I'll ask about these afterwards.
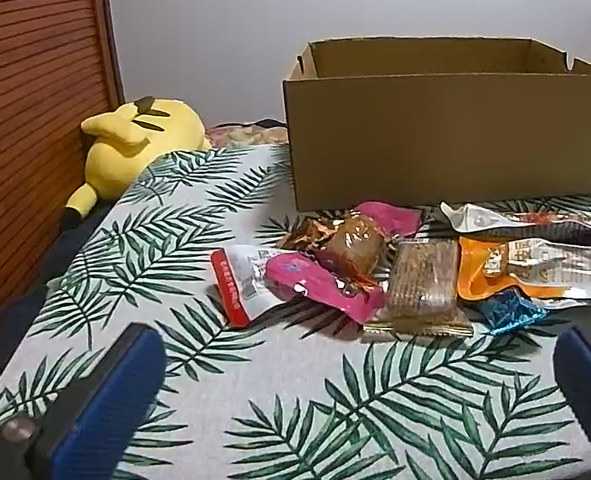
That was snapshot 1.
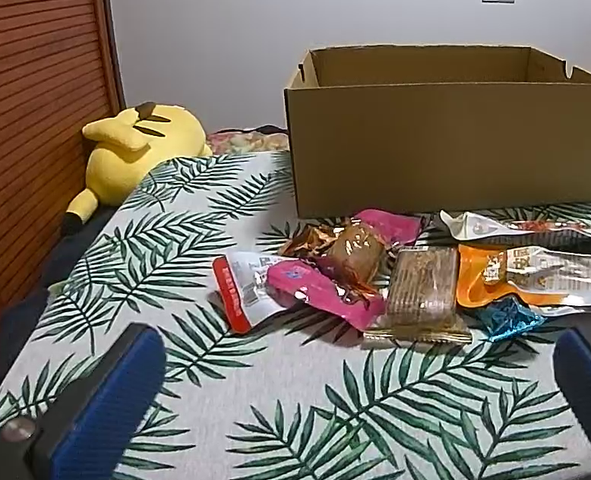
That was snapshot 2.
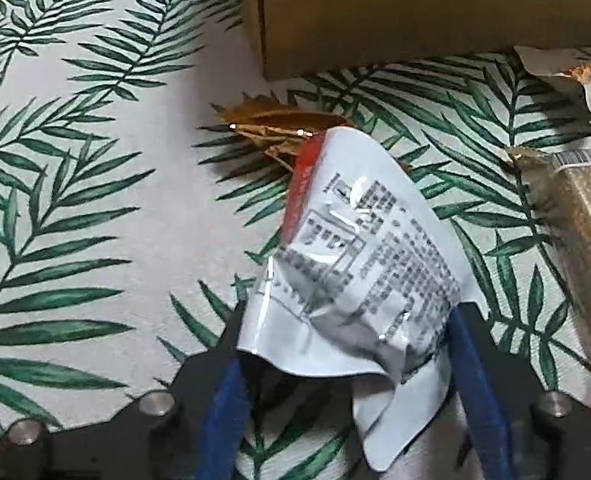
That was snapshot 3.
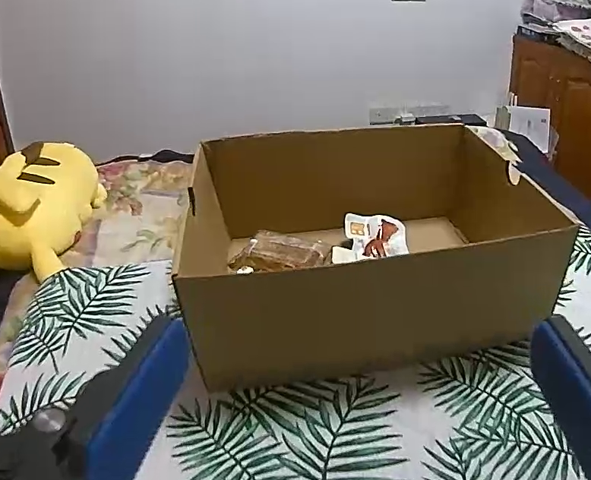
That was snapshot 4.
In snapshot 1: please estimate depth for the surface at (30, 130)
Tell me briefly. Around 84.1 centimetres.
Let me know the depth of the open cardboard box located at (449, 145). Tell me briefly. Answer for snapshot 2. Somewhere near 38.6 centimetres.
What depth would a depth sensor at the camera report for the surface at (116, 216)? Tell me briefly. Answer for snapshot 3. Somewhere near 16.2 centimetres.
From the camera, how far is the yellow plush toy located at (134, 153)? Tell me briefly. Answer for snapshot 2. 100.9 centimetres.
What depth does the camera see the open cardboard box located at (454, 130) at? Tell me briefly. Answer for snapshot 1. Depth: 37.8 centimetres.
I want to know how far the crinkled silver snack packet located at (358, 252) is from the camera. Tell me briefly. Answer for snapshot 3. 11.1 centimetres.
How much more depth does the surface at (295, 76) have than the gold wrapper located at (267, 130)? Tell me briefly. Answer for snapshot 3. Looks like 4.3 centimetres.
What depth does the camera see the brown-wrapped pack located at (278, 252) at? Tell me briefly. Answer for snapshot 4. Approximately 49.8 centimetres.
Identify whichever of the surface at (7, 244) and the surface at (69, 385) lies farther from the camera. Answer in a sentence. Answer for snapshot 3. That would be the surface at (7, 244).
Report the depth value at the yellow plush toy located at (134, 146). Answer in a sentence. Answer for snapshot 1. Its depth is about 100.3 centimetres.
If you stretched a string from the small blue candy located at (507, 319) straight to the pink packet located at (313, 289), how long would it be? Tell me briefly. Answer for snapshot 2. Approximately 12.6 centimetres.
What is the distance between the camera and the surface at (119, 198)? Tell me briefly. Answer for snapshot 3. Looks like 16.6 centimetres.
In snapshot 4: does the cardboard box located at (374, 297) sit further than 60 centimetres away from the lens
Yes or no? no
